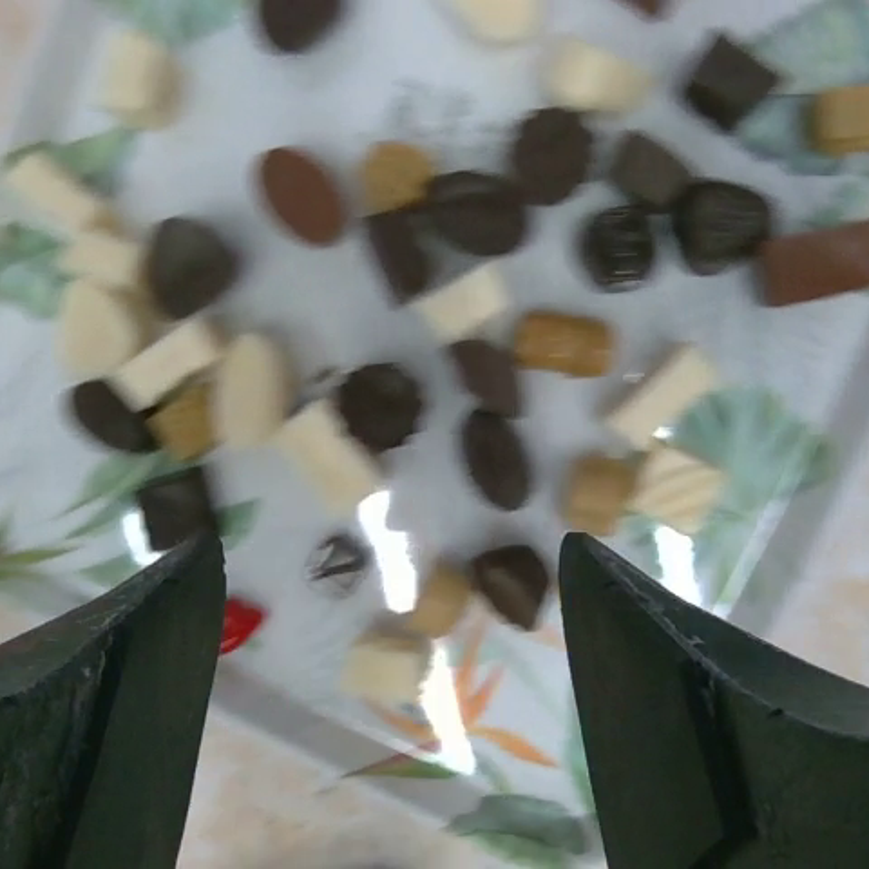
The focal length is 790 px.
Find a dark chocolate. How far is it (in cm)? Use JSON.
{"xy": [511, 578], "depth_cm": 25.3}
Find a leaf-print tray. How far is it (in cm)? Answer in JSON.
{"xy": [26, 524], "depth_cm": 29.8}
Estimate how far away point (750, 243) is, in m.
0.24
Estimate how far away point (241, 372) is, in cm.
25.6
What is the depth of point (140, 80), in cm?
27.8
